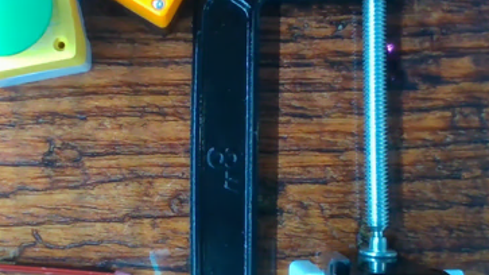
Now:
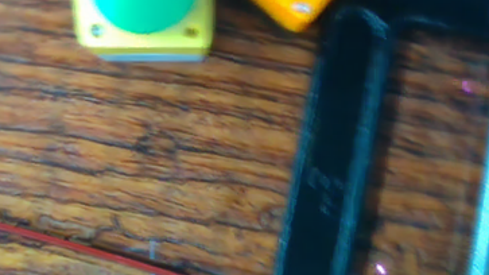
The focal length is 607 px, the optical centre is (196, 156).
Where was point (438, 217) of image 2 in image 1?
[334, 171]
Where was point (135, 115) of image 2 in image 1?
[36, 133]
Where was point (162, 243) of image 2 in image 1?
[83, 247]
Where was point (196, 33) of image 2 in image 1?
[63, 45]
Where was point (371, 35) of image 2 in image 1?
[237, 17]
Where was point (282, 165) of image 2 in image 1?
[182, 152]
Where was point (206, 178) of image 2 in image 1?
[114, 178]
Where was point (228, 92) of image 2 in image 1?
[120, 94]
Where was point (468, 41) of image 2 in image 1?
[329, 5]
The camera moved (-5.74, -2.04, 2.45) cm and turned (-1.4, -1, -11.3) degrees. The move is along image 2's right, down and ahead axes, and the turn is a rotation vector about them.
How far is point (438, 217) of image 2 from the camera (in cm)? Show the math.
In image 1: (334, 171)
Lens distortion: small
Corrected for the turn = (334, 171) rotated by (1.4, 1, 11.3) degrees = (341, 184)
Disparity in x = 341 - 438 = -97 px
Pixels from centre = 341 - 196 = 145 px
Depth = (focal length × move right - pixels from centre × move ahead) / disparity = (607 × (-5.74) - 145 × 2.45) / (-97) = (-3484.18 - 355.25) / (-97) = -3839.43 / (-97) = 39.6 cm
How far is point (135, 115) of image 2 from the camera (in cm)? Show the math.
In image 1: (36, 133)
Lens distortion: small
Corrected for the turn = (36, 133) rotated by (1.4, 1, 11.3) degrees = (56, 89)
Disparity in x = 56 - 135 = -79 px
Pixels from centre = 56 - 196 = -140 px
Depth = (focal length × move right - pixels from centre × move ahead) / disparity = (607 × (-5.74) - (-140) × 2.45) / (-79) = (-3484.18 - (-343)) / (-79) = -3141.18 / (-79) = 39.8 cm
